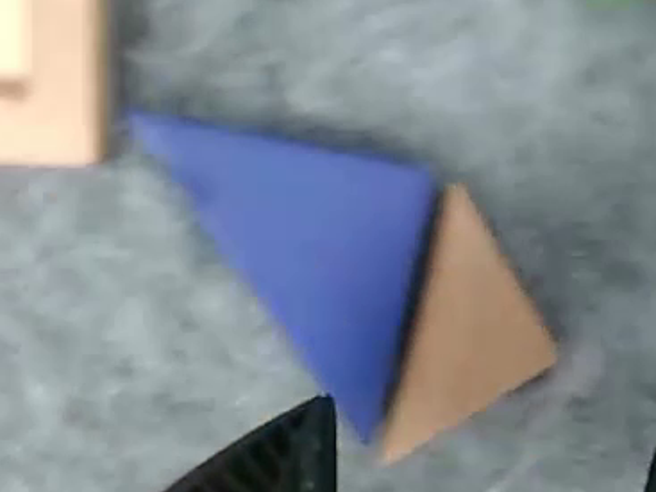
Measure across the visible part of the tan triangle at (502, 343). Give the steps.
Real span ≈ 2.4 cm
Edges: (413, 320), (557, 357)
Apparent span = √((557 - 413)² + (357 - 320)²) = 149 px
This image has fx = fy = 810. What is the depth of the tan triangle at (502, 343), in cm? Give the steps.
Distance from the camera = focal length · real span / apparent span = 810 · 2.4 / 149 = 13.0 cm
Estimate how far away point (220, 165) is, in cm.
12.3
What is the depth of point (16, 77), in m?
0.121
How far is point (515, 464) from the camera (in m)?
0.147
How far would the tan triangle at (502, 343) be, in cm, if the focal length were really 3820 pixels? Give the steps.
Distance from the camera = focal length · real span / apparent span = 3820 · 2.4 / 149 = 61.5 cm
